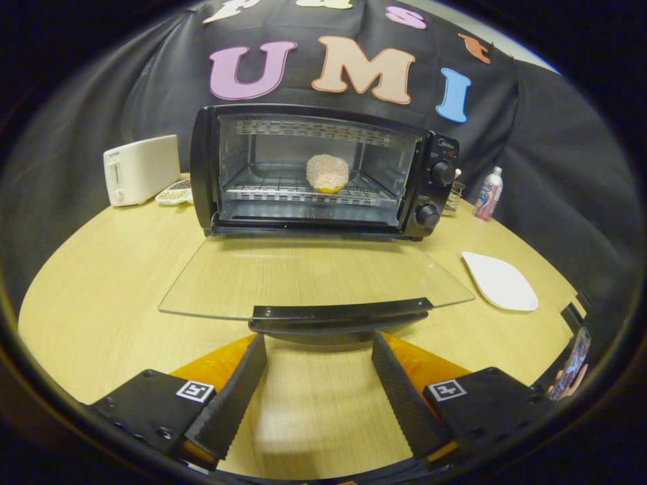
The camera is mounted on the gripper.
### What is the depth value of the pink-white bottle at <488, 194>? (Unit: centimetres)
~50.9 centimeters

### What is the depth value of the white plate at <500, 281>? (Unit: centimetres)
~25.7 centimeters

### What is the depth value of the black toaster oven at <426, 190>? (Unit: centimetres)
~27.7 centimeters

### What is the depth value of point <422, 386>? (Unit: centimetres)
~7.1 centimeters

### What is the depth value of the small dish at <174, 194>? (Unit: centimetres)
~39.4 centimeters

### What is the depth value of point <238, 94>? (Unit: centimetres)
~52.1 centimeters

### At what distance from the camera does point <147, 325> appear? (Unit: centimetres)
~13.9 centimeters

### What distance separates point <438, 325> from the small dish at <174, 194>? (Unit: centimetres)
~53.4 centimeters

